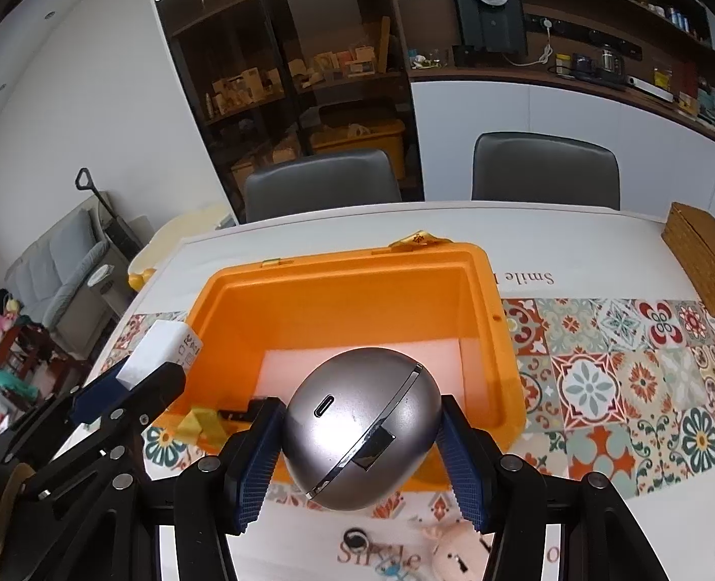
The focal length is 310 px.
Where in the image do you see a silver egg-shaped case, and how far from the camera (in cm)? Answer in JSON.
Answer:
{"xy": [360, 425], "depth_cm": 9.2}

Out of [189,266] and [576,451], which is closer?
[576,451]

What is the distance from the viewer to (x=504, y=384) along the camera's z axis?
0.17m

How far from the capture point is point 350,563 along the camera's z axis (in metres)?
0.21

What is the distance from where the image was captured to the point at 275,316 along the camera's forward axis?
1.172 ft

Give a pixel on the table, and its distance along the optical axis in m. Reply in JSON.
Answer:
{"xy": [583, 238], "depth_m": 0.481}

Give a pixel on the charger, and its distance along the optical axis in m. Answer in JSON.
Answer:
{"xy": [162, 349], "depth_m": 0.142}

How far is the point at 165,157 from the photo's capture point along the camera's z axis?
1.45 m

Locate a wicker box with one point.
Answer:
[710,268]

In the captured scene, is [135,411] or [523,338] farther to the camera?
[523,338]

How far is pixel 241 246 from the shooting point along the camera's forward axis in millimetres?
670

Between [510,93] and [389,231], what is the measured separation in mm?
714

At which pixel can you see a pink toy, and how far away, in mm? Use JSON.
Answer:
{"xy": [454, 557], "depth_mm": 175}

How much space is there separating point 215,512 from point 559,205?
746 mm

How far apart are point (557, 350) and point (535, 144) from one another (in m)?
0.48

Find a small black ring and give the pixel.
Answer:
(356,538)

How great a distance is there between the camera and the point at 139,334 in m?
0.53

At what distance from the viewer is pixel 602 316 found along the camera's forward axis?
13.78 inches

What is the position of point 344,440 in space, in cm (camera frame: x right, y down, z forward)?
(-0.4, 4.7, 9.0)

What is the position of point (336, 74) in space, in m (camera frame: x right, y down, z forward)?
(-0.081, -0.845, 1.003)

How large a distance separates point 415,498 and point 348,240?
1.500ft

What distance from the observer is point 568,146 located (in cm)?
53.4

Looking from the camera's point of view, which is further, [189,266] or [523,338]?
[189,266]
